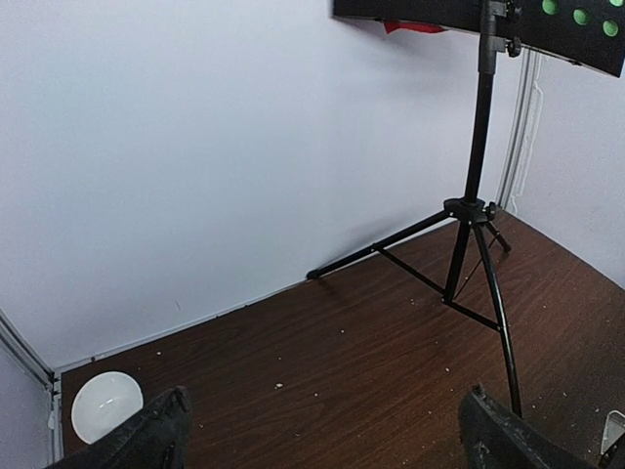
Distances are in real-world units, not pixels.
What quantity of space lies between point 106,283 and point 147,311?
8.9 cm

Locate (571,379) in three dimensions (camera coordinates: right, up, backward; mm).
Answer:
(407, -220, -397)

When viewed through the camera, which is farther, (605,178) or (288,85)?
(605,178)

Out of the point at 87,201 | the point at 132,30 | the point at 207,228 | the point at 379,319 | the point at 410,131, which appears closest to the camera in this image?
the point at 132,30

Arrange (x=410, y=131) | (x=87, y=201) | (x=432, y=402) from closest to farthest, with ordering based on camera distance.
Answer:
(x=87, y=201)
(x=432, y=402)
(x=410, y=131)

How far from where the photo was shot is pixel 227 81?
1.258 feet

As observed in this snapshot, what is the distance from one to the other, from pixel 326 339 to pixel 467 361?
22.8 cm

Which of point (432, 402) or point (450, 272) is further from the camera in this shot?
point (450, 272)

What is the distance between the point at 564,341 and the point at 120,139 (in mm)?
765

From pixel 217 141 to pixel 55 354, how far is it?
1.557 feet

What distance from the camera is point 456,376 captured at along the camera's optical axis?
437 mm

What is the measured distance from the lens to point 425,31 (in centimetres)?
40.3

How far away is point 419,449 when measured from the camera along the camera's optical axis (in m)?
0.352

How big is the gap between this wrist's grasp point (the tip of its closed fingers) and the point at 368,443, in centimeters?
34.4

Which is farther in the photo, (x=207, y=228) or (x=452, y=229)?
(x=452, y=229)

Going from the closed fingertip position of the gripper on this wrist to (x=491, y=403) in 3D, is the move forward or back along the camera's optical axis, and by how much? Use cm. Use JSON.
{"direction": "back", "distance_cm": 1.7}

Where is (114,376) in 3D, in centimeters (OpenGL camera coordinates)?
(-29.5, -18.8, -38.0)

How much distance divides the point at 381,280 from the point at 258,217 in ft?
0.858

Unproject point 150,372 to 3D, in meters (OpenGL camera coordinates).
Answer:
(-0.273, -0.205, -0.450)

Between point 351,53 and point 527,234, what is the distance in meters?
0.618

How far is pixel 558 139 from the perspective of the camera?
2.149ft

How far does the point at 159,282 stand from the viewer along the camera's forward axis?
1.581 ft

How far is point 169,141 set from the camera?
15.25 inches

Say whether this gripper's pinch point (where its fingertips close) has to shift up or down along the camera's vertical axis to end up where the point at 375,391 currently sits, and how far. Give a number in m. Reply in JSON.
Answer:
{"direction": "down", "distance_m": 0.155}

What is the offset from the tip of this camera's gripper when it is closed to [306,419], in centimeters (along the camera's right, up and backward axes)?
(-2.2, -18.2, -30.4)

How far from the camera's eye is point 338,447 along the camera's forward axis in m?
0.363

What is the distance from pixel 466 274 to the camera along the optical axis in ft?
2.036
